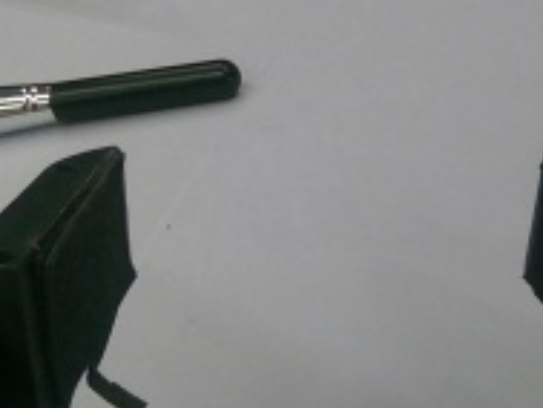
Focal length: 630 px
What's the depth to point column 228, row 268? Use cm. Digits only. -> 20.3
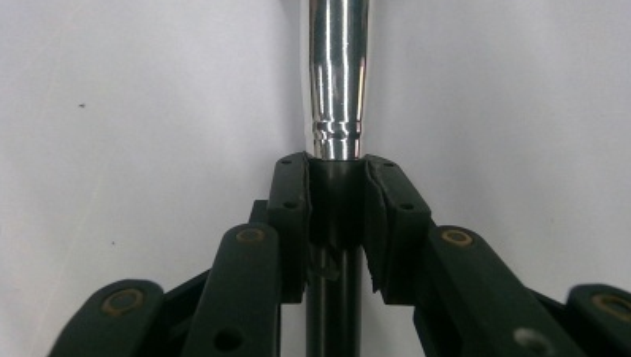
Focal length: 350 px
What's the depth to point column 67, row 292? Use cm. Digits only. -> 10.9
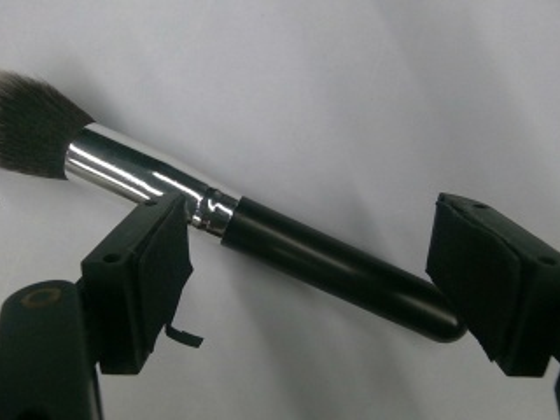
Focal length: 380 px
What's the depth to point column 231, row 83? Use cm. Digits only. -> 12.9
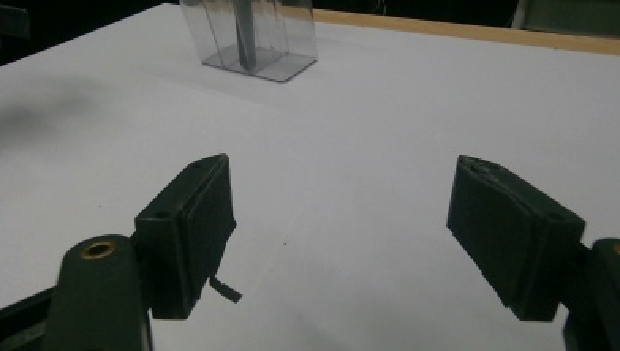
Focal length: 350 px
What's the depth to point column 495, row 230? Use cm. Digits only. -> 8.1
